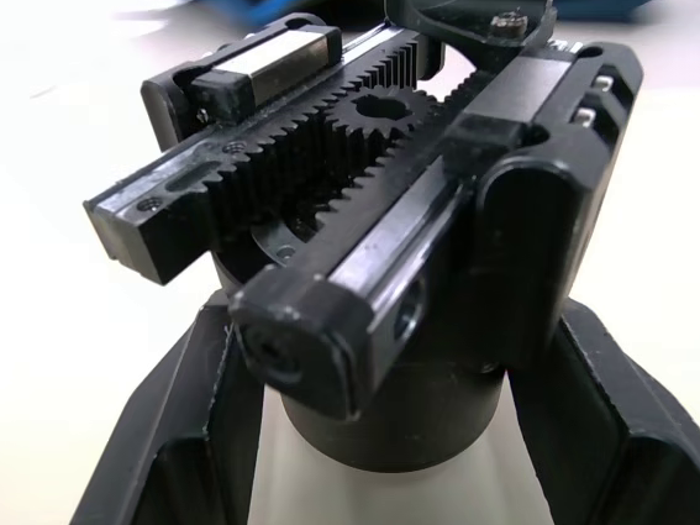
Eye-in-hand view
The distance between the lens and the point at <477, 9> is 8.3cm.
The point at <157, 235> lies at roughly 5.5cm from the camera.
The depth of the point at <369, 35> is 8.5cm.
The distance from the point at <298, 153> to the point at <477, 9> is 4.3cm.
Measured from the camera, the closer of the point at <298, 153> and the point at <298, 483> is the point at <298, 153>.
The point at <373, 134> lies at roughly 6.6cm from the camera.
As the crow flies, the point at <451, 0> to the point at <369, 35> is 1.5cm.
